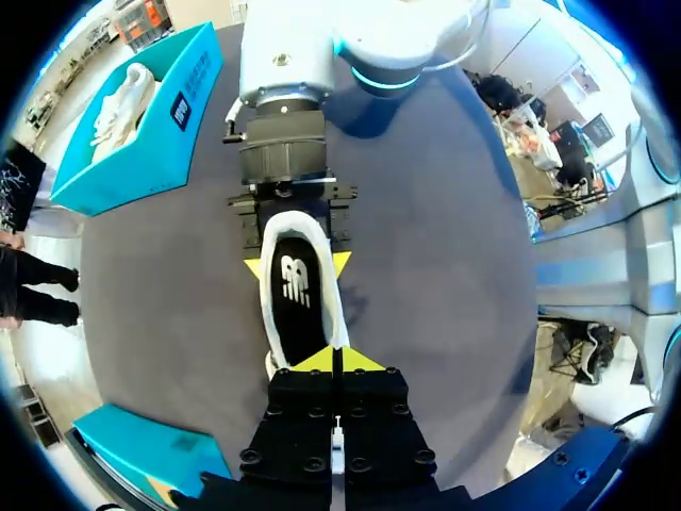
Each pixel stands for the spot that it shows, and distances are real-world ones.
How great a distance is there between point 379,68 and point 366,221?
0.673ft

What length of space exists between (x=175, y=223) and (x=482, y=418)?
25.46 inches

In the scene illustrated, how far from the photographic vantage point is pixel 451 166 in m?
0.338

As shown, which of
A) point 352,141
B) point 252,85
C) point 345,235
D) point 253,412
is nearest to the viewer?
point 252,85

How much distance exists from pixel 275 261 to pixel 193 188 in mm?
198

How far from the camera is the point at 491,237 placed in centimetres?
33.0

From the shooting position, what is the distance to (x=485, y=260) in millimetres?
323

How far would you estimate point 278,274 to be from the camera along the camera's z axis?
243mm

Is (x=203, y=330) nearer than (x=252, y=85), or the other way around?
(x=252, y=85)

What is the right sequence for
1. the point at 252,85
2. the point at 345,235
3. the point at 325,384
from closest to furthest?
the point at 325,384, the point at 252,85, the point at 345,235

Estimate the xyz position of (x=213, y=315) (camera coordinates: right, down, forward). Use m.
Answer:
(-0.172, 0.075, 0.269)

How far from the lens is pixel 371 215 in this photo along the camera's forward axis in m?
0.309

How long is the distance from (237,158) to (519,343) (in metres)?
0.607

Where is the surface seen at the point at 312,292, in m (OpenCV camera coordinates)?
(-0.030, 0.036, 0.254)

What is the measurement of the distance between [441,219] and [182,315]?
0.415 meters

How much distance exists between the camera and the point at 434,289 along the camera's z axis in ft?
1.007

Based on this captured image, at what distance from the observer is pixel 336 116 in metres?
0.326

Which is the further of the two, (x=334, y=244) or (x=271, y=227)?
(x=334, y=244)

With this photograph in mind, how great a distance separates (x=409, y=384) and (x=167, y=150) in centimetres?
48.3

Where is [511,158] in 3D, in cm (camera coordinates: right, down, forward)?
(145.6, -86.7, 133.7)

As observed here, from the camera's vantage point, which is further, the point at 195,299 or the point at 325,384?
the point at 195,299

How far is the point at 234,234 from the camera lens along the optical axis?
0.286 m

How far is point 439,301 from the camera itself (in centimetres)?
30.6
